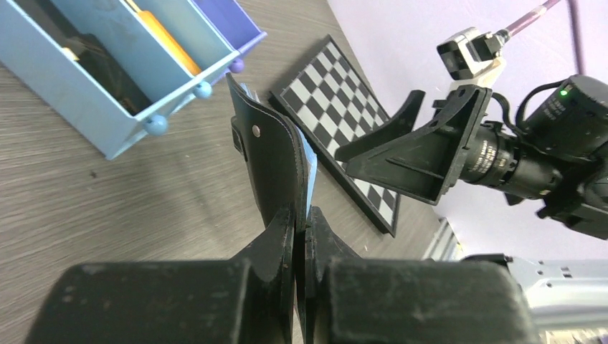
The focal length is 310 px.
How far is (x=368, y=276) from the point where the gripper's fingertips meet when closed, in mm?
116

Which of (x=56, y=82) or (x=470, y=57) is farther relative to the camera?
(x=470, y=57)

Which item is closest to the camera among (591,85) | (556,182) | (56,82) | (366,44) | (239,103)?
(239,103)

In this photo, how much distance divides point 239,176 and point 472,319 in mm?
342

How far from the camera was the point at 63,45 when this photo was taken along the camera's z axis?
24.3 centimetres

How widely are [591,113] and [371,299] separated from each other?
306 mm

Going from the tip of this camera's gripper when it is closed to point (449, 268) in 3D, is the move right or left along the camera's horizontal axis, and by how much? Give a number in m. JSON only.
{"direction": "right", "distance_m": 0.019}

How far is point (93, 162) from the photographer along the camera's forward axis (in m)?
0.252

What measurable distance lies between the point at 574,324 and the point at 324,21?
28.55 inches

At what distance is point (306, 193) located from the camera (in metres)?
0.128

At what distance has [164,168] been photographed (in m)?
0.296

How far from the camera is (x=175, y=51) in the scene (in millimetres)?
321

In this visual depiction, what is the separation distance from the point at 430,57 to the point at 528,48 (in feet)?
0.618

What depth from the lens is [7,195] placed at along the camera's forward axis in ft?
0.678

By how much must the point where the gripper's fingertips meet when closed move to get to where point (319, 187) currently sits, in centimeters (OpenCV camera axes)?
(2.6, 0.3, 31.1)

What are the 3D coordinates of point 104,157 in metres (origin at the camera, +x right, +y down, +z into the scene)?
(-0.170, -0.013, 0.261)

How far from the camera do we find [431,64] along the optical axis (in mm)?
722

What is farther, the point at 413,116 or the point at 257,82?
the point at 257,82

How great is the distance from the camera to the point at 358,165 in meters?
0.258

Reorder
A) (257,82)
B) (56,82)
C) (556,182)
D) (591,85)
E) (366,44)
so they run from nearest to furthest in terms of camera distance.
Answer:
1. (56,82)
2. (591,85)
3. (556,182)
4. (257,82)
5. (366,44)

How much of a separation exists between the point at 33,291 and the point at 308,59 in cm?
48.7

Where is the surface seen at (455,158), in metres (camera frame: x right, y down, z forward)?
(0.121, -0.011, 0.246)

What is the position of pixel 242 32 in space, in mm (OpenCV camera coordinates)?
(-77, -175, 385)

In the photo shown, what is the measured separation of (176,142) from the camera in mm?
317

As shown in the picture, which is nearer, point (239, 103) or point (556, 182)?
point (239, 103)

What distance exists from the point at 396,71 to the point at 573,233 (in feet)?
1.741

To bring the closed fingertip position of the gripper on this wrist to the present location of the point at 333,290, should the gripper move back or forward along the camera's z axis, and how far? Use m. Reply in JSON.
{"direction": "back", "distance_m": 0.114}
